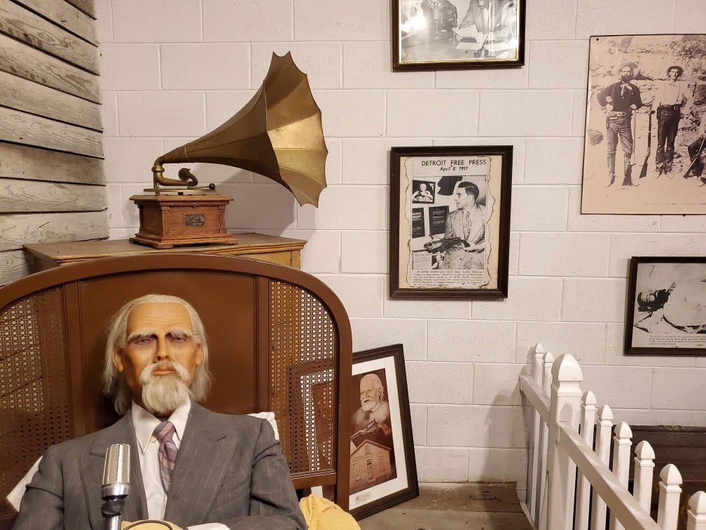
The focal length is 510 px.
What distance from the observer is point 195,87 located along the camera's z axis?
1.90 m

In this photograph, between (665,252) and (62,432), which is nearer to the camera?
(62,432)

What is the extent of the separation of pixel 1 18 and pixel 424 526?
6.69 ft

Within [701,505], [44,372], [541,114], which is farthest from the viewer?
[541,114]

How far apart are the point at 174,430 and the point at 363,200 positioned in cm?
109

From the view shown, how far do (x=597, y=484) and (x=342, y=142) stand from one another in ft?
4.46

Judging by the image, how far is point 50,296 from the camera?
1175 mm

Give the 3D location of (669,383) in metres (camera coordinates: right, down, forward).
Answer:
(1.21, 0.45, 1.95)

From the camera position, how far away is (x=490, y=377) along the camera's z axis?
6.57 ft

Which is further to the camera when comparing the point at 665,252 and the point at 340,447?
the point at 665,252

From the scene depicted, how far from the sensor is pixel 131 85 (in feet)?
6.23

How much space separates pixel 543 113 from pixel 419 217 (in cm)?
59

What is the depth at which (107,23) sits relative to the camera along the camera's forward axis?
187cm

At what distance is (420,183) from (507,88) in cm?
46

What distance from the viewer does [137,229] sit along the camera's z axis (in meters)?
1.96

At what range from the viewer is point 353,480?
187 centimetres

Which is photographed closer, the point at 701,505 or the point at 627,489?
the point at 701,505

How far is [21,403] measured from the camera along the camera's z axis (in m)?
1.17

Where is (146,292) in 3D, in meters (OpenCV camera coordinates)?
(-0.50, 0.07, 1.23)

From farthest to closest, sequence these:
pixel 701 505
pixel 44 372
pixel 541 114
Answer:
pixel 541 114 → pixel 44 372 → pixel 701 505

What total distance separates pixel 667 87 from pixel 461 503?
1.69 meters

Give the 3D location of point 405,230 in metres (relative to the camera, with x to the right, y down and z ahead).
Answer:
(0.20, -0.13, 1.93)

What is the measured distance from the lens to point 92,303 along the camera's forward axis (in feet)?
3.96
